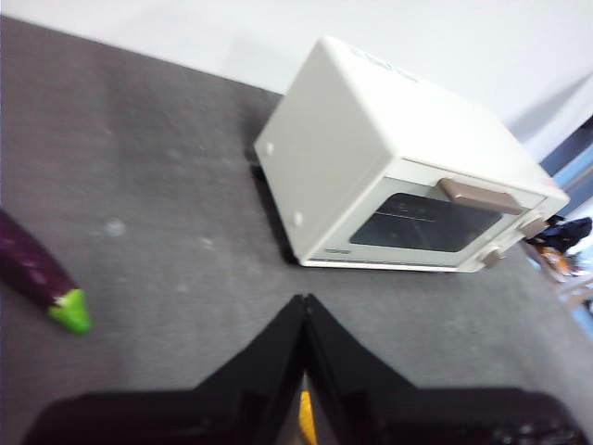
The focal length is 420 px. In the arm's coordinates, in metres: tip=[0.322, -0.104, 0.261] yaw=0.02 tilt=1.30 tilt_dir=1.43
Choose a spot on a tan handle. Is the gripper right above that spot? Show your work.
Tan handle: pixel (460, 194)
Where the gripper would land: below the image
Error right in the image ≈ 0.204 m
Error up in the image ≈ 0.267 m
Image right, in the arm's axes = (cos(yaw), sin(yaw)) = (cos(0.02), sin(0.02)) = (1.000, 0.020)
Image up, in the arm's axes = (-sin(yaw), cos(yaw)) = (-0.020, 1.000)
Move = error right * image right + error up * image up = 0.204 * (1.000, 0.020) + 0.267 * (-0.020, 1.000) = (0.199, 0.271) m
Target = tip + move = (0.322, -0.104) + (0.199, 0.271) = (0.521, 0.167) m
Distance to move = sqrt(0.199^2 + 0.271^2) = 0.336 m
Lined up (within 0.02 m)? 0.336 >= 0.02, so no
